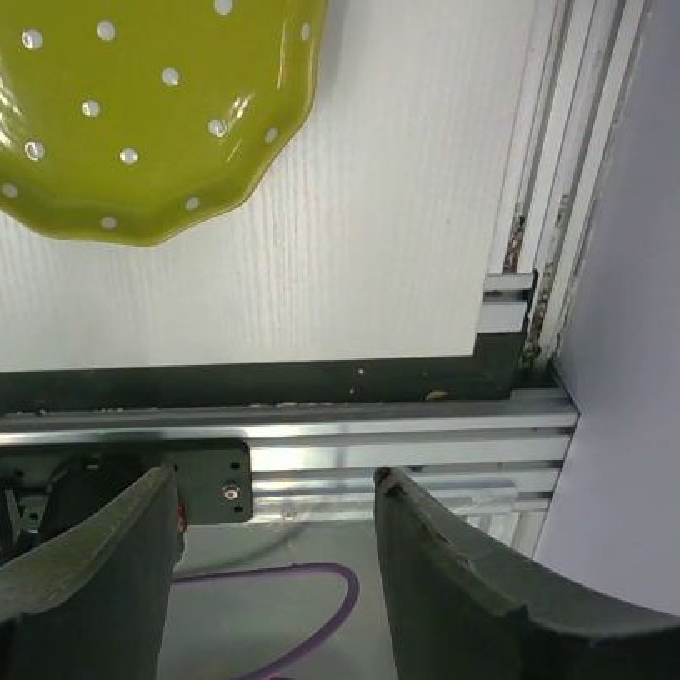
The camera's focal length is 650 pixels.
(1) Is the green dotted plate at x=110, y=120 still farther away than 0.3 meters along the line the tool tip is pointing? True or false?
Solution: false
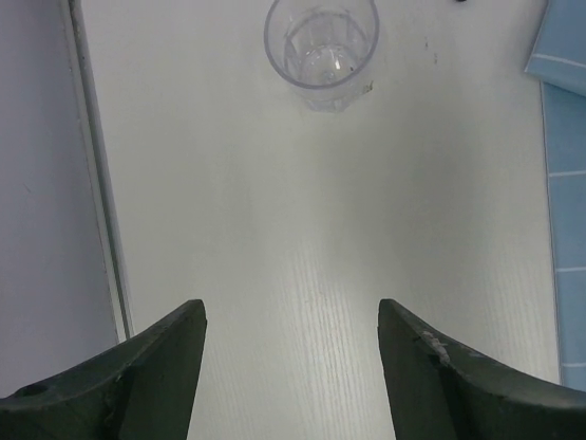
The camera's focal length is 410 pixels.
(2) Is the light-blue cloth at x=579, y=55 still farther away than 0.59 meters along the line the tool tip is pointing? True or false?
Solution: false
